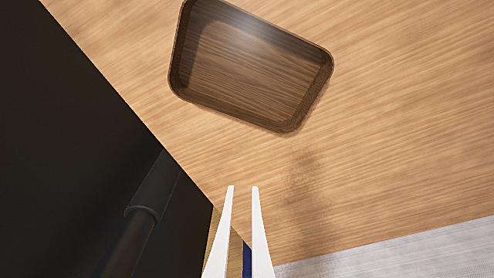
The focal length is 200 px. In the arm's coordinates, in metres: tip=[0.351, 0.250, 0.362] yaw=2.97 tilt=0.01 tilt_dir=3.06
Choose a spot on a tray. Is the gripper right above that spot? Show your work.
Tray: at (245, 66)
Going straight down, the gripper lands at: (246, 64)
Error right in the image: about 0.000 m
Error up in the image: about -0.003 m
Image right, in the arm's axes = (cos(yaw), sin(yaw)) = (cos(2.97), sin(2.97)) = (-0.985, 0.171)
Image up, in the arm's axes = (-sin(yaw), cos(yaw)) = (-0.171, -0.985)
Move = error right * image right + error up * image up = 0.000 * (-0.985, 0.171) + (-0.003) * (-0.171, -0.985) = (0.001, 0.003) m
Goal = tip + move = (0.351, 0.250) + (0.001, 0.003) = (0.352, 0.253) m
Distance to move = sqrt(0.001^2 + 0.003^2) = 0.003 m
Lined up (within 0.02 m)? 0.003 < 0.02, so yes
